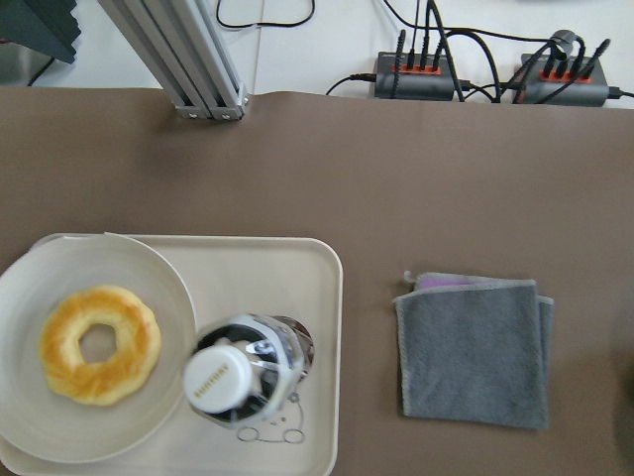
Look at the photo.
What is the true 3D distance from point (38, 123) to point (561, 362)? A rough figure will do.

Somewhere around 564 mm.

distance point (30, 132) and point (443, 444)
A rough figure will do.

Best guess: 509 mm.

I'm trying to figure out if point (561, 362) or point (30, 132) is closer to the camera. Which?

The closer one is point (561, 362).

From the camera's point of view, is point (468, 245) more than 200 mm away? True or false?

True

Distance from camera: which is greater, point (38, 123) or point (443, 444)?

The farther one is point (38, 123).

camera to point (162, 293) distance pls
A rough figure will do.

It's about 427 mm away.

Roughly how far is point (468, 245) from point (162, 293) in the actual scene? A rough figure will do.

Looks like 289 mm.

